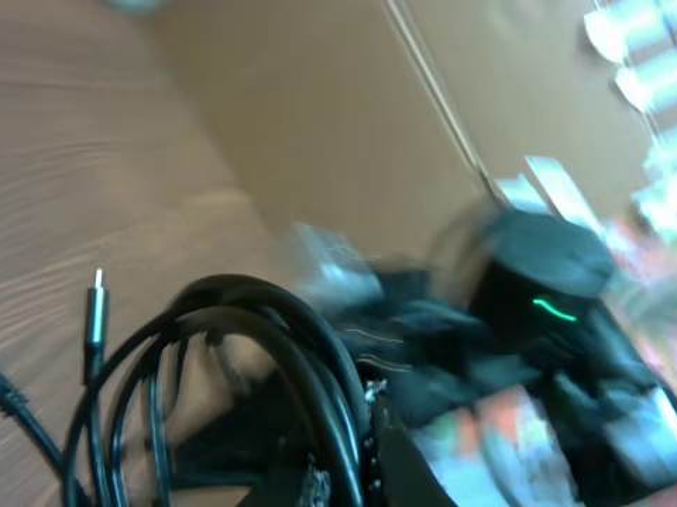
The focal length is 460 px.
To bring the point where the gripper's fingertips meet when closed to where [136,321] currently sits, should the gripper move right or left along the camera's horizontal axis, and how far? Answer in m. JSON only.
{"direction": "left", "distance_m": 0.235}

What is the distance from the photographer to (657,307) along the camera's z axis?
2.948 ft

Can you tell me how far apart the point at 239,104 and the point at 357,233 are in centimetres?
34.8

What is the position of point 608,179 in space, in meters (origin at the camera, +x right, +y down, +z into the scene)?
(0.511, -0.140, 0.839)

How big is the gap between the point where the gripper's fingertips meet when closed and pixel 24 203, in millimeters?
513

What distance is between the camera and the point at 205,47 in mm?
894

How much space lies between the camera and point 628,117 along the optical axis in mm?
799

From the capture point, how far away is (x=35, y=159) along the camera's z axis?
1.718 feet

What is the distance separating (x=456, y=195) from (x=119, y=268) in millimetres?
614

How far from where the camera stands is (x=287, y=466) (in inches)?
2.52

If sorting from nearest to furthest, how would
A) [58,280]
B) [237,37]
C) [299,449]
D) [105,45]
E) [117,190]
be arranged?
[299,449], [58,280], [117,190], [105,45], [237,37]

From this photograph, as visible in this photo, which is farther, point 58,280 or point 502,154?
point 502,154

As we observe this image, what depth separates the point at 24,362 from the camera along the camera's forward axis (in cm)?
40.4

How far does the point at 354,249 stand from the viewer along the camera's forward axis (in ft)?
3.17

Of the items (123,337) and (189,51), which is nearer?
(123,337)

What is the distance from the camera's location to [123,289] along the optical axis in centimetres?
54.3

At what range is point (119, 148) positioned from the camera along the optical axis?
0.67 m

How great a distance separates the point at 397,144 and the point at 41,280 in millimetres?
635

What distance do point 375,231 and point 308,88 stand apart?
31.1cm

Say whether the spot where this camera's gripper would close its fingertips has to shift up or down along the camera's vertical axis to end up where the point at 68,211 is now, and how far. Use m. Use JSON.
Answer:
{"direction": "up", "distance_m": 0.081}

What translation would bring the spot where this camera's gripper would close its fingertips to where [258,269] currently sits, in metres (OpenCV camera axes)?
(-0.149, -0.004, 0.758)

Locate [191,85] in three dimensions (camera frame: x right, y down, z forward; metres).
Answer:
(-0.291, -0.335, 0.923)

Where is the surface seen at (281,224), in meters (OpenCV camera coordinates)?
(-0.119, -0.061, 0.979)

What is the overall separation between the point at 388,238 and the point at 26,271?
64.3 centimetres

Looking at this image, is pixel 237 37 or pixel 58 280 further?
pixel 237 37

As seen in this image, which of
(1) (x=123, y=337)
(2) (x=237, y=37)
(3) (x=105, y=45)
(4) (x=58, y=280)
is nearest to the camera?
(4) (x=58, y=280)

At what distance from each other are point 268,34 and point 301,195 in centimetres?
30.9
